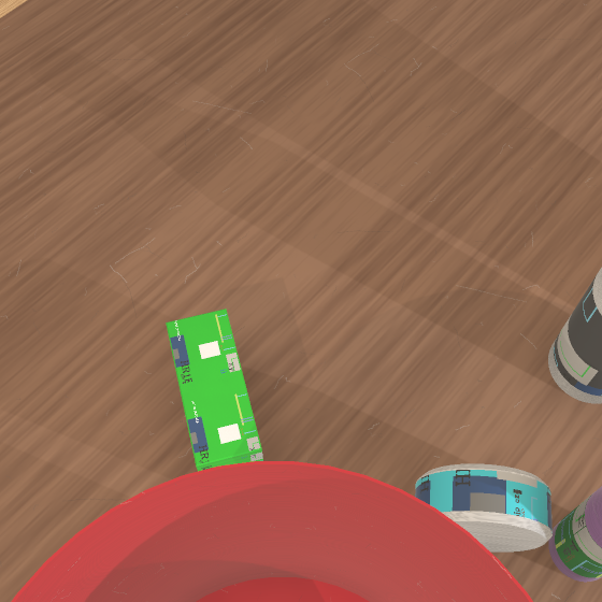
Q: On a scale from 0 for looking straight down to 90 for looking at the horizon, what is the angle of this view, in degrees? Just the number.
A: 29
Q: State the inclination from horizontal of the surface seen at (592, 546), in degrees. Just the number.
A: 90
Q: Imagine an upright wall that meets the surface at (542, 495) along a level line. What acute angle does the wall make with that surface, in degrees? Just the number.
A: 42
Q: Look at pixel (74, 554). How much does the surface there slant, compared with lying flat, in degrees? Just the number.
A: 87
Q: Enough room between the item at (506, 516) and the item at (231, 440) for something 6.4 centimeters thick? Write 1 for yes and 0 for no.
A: 1
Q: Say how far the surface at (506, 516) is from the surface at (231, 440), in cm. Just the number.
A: 17.4
